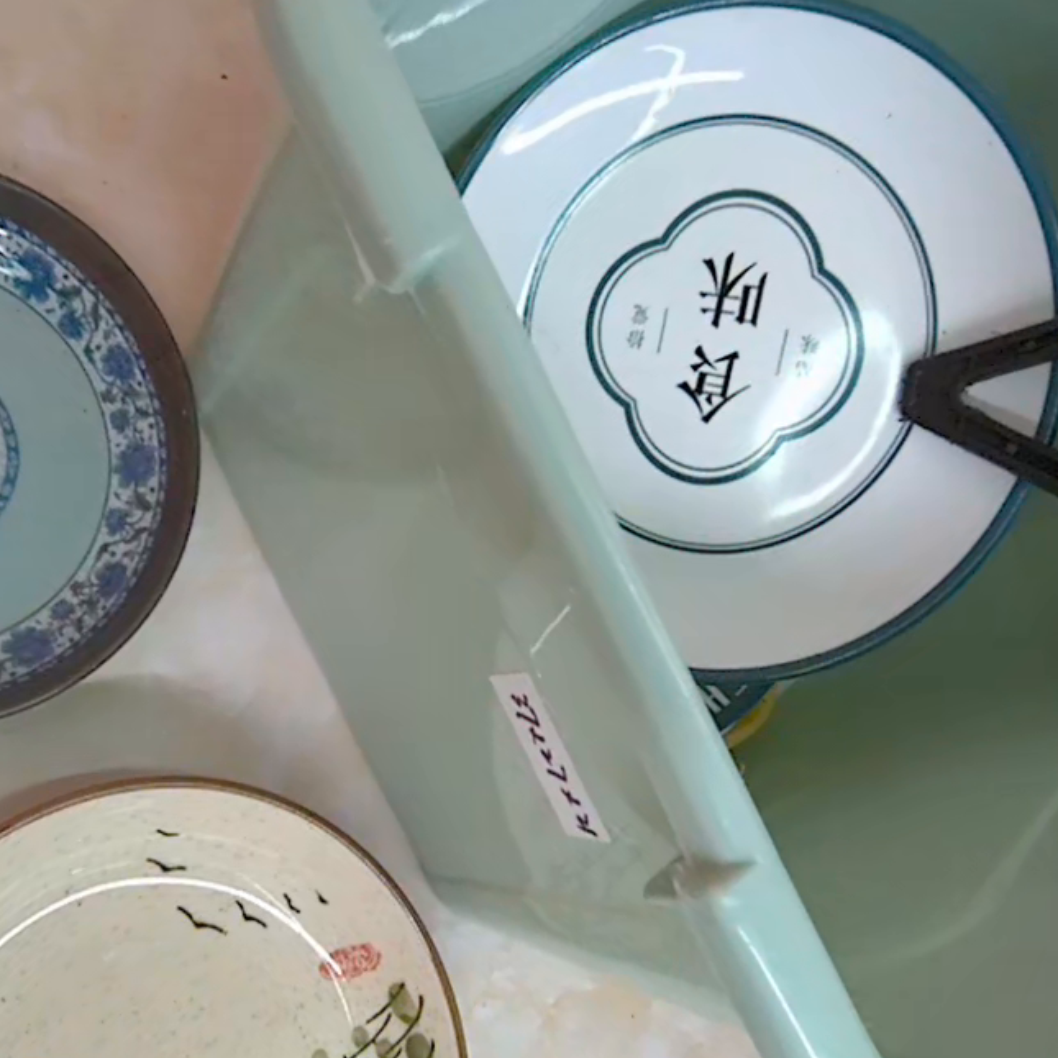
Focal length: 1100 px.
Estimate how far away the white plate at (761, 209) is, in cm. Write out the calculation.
Actual size ≈ 17.0 cm
Edges: (664, 12), (942, 596)
Size in pixels = sqrt((942 - 664)^2 + (596 - 12)^2) = 647 px
Depth = focal length * actual size / size in pixels = 1100 * 17.0 / 647 = 28.9 cm
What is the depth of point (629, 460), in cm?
31.5
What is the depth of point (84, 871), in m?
0.309
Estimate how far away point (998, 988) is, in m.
0.220
